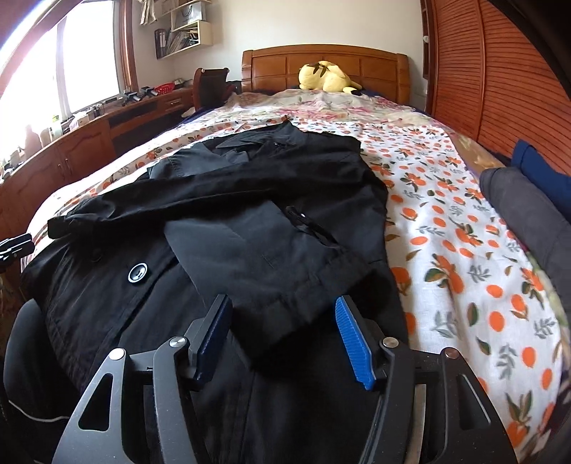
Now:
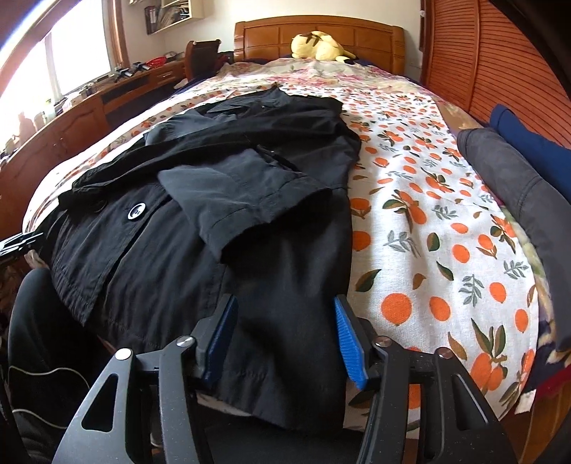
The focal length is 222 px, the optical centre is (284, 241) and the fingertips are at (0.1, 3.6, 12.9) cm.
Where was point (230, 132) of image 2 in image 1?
[246, 177]
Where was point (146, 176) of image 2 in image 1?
[149, 224]
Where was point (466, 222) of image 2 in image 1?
[500, 282]
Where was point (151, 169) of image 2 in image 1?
[155, 216]
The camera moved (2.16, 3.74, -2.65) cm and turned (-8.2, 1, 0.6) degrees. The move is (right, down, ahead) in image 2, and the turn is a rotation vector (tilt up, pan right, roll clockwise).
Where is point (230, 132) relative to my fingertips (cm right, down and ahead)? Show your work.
Same point in image 1: (246, 177)
Lens distortion: too large to triangulate
Depth ≈ 27.5 cm
Right of the camera ≈ -7.6 cm
Down from the camera ≈ -15.2 cm
From the fingertips = (right, down, depth) − fingertips = (-7.6, -15.2, 27.5) − (0.1, 3.6, 12.9) = (-7.7, -18.8, 14.6) cm
Would closing now pinch that exact spot? no
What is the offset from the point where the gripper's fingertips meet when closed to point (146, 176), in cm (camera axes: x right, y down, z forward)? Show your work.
Same point in image 1: (149, 224)
Lens distortion: too large to triangulate
Depth ≈ 24.3 cm
Right of the camera ≈ -18.4 cm
Down from the camera ≈ -8.7 cm
From the fingertips = (right, down, depth) − fingertips = (-18.4, -8.7, 24.3) − (0.1, 3.6, 12.9) = (-18.5, -12.3, 11.4) cm
Would closing now pinch that exact spot? no
